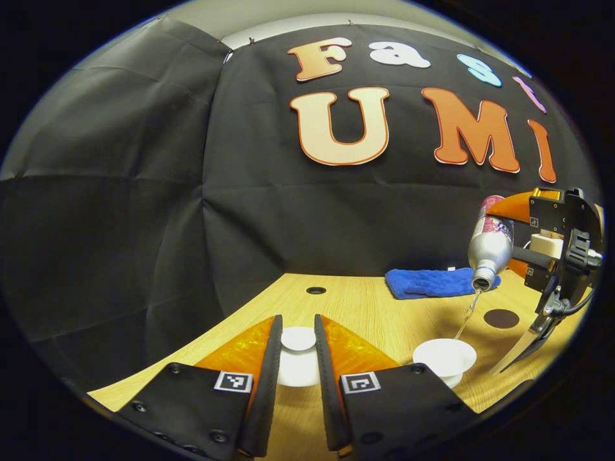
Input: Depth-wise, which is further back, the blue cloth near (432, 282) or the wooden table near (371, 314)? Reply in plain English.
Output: In this photo, of the blue cloth near (432, 282) and the wooden table near (371, 314), the more distant one is the blue cloth.
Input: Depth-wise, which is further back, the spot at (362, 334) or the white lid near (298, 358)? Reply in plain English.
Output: In this photo, of the spot at (362, 334) and the white lid near (298, 358), the more distant one is the spot at (362, 334).
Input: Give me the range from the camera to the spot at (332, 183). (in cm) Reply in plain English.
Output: Along the camera's viewing axis, the spot at (332, 183) is 61.5 centimeters out.
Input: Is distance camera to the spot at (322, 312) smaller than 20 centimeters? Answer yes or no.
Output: no
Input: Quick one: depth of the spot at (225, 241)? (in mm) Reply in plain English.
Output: The camera sees the spot at (225, 241) at a depth of 680 millimeters.
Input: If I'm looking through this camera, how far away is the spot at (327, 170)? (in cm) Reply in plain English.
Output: In this image, the depth of the spot at (327, 170) is roughly 60.8 centimeters.
